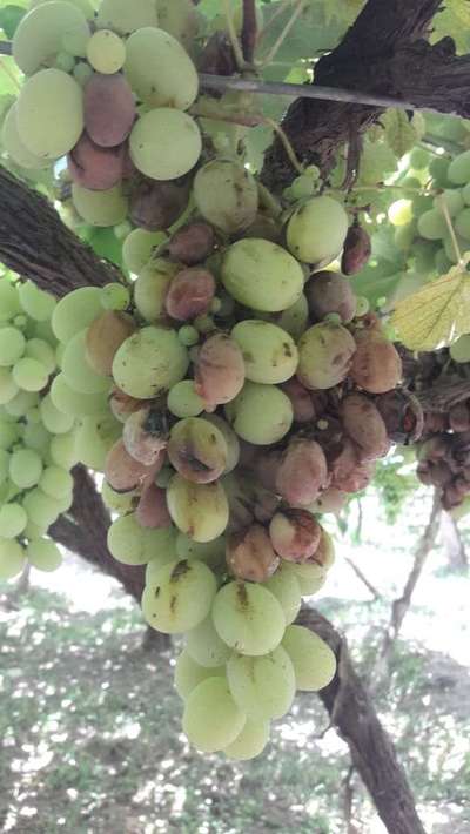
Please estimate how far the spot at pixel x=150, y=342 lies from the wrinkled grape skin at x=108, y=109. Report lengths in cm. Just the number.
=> 7
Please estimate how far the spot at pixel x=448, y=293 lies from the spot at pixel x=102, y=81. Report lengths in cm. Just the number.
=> 15
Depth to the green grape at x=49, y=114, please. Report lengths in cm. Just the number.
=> 33
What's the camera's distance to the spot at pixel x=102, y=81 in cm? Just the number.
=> 33
